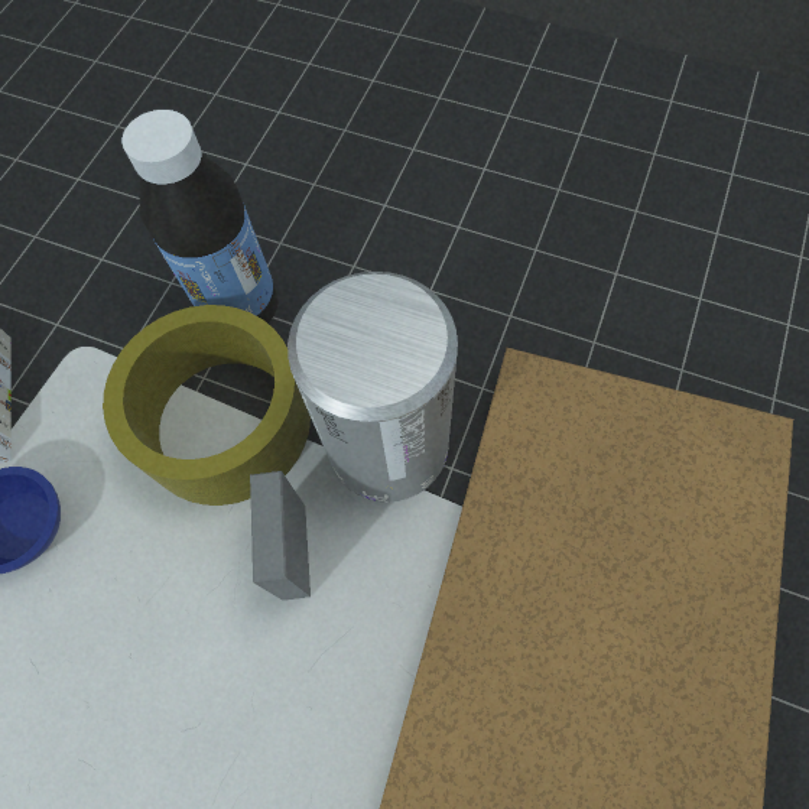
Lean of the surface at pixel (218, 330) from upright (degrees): 0 degrees
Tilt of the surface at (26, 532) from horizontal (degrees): 0 degrees
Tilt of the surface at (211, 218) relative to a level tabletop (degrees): 67 degrees
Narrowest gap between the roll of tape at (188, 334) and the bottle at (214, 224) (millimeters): 8 mm
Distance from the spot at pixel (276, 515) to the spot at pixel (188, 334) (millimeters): 123 mm
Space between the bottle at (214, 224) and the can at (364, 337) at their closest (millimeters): 76 mm
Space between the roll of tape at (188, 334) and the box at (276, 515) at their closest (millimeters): 13 mm
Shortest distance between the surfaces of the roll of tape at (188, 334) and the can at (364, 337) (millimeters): 13 mm
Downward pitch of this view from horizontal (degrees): 66 degrees
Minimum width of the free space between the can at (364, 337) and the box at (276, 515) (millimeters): 23 mm
